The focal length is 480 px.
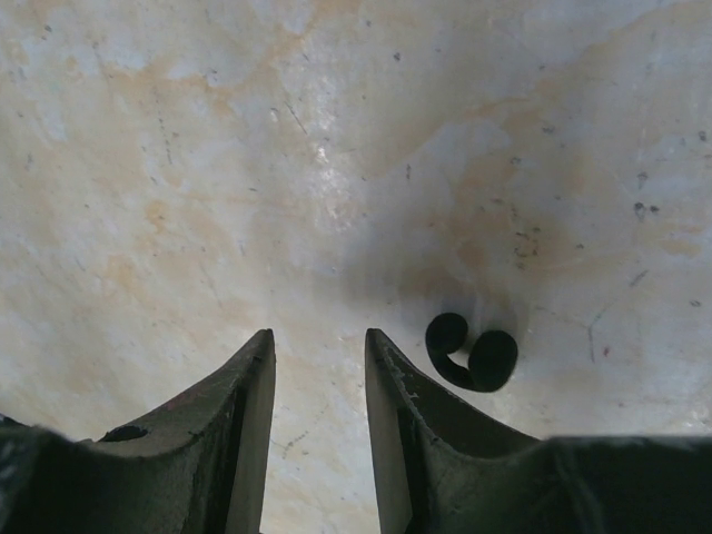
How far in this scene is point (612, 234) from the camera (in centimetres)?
11.6

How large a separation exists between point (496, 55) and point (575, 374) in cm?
8.9

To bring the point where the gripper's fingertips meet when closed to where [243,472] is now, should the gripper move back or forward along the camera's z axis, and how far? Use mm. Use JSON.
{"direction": "back", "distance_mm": 61}

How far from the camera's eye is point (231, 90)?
0.14 m

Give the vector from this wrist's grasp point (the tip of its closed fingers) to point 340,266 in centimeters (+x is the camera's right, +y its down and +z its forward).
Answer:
(0.6, -2.2, 0.8)

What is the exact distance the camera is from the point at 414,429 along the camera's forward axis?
0.251ft

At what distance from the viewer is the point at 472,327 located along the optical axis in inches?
5.76

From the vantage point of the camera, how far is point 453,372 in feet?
0.48

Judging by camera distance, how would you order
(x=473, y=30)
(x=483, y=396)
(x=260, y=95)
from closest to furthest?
(x=473, y=30) → (x=260, y=95) → (x=483, y=396)

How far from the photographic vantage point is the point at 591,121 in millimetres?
107

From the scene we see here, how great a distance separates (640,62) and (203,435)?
106 millimetres

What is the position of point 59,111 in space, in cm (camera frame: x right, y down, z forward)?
(-11.3, -5.9, 17.8)

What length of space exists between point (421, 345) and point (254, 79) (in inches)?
3.79

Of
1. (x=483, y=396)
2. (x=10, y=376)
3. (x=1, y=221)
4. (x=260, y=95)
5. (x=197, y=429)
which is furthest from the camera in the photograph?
(x=10, y=376)

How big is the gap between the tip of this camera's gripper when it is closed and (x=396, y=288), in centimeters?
2.8

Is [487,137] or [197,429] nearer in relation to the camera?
[197,429]

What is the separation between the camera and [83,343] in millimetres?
263

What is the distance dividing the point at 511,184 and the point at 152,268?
0.492 ft

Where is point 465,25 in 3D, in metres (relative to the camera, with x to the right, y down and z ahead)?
(0.024, -0.053, 0.107)

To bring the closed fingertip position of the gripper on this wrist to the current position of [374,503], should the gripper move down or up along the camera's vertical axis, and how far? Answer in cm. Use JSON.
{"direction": "down", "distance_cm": 8.5}

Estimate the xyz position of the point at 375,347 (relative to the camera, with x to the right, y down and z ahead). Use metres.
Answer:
(0.005, 0.021, 0.124)

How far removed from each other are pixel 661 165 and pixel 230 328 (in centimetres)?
15.7

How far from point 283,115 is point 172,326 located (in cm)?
12.2

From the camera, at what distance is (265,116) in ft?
0.46

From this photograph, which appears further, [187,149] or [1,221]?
[1,221]

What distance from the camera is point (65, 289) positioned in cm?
24.4

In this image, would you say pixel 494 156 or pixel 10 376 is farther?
pixel 10 376
